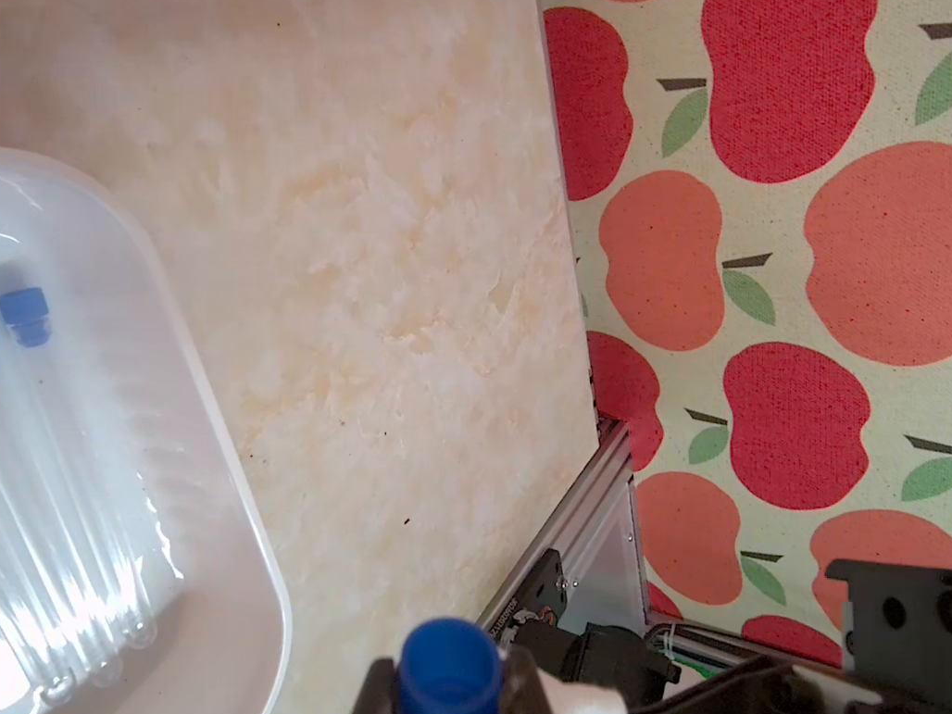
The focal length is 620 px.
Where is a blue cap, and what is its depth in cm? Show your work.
Location: (448, 672)
Edges: (402, 711), (498, 711)
Apparent size = 498 - 402 = 96 px
Physical size ~ 1.3 cm
Distance = focal length * physical size / apparent size = 620 * 1.3 / 96 = 8.4 cm
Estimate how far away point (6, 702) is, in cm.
25.2
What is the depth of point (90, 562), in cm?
27.5
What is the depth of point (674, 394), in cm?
72.5
